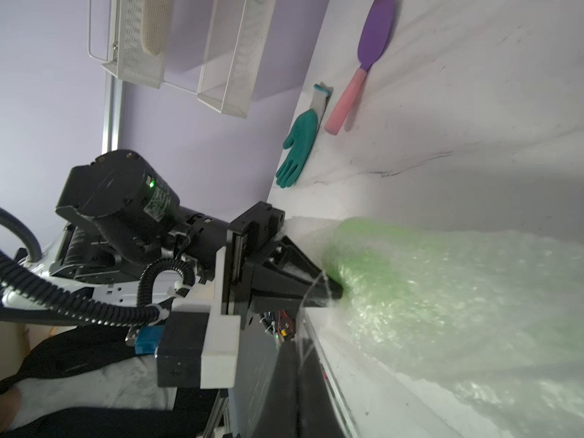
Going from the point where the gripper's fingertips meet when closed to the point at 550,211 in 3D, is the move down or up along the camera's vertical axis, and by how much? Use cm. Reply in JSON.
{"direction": "up", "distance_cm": 5.4}

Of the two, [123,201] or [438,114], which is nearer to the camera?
[123,201]

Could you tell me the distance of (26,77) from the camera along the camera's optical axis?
1.581ft

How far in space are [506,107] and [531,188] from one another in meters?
0.072

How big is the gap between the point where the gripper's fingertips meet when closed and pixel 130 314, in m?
0.118

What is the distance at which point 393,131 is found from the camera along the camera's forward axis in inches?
12.81

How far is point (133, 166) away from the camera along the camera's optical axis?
0.188 m

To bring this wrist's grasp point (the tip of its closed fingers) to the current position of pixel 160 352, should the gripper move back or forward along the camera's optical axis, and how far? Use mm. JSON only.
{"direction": "forward", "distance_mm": 42}

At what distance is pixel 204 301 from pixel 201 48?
572mm

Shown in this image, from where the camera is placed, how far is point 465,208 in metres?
0.232

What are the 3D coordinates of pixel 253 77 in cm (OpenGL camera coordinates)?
(-7.8, 26.9, -49.8)

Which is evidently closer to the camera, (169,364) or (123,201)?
(169,364)

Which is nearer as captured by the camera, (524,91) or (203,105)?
(524,91)

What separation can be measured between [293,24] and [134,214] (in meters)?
0.595

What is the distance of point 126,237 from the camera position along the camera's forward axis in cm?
19.5

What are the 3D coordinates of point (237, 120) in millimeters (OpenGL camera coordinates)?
(-145, 245, -650)

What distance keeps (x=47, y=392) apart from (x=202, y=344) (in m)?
1.237

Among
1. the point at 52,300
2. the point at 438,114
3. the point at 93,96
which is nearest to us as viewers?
the point at 52,300

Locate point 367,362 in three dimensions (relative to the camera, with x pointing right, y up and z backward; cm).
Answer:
(9.6, -17.1, -31.5)

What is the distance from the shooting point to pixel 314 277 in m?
0.230

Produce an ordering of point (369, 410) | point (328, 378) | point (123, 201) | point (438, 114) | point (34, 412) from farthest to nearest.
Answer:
point (34, 412), point (328, 378), point (369, 410), point (438, 114), point (123, 201)

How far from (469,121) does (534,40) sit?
0.224 ft

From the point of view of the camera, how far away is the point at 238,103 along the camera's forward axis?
19.68 inches

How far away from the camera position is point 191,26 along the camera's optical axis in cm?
51.8

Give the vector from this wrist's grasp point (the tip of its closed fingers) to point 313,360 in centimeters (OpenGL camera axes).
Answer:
(0.5, 0.6, 1.5)

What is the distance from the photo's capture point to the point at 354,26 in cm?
44.0

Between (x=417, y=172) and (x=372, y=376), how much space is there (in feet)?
0.782
